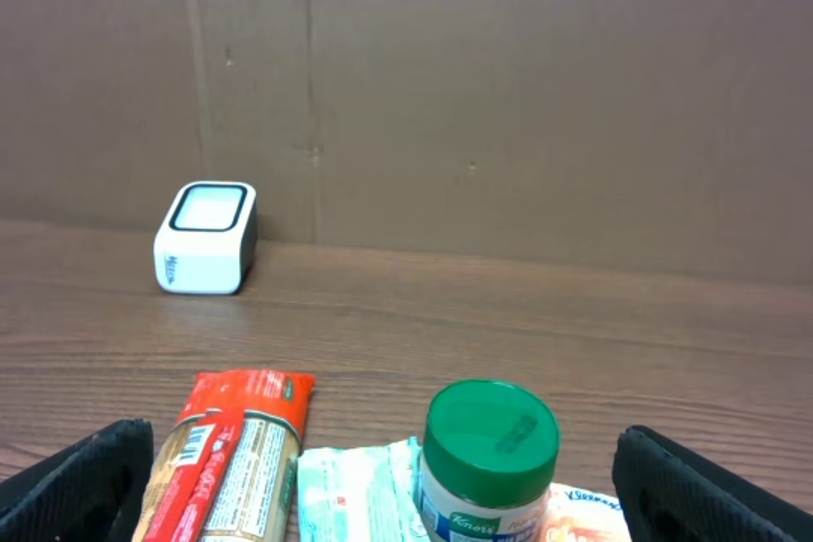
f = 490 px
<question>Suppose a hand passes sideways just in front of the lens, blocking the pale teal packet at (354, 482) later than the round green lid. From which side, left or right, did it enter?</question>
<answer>Right.</answer>
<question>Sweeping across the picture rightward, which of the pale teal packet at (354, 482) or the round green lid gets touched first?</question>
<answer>The pale teal packet.</answer>
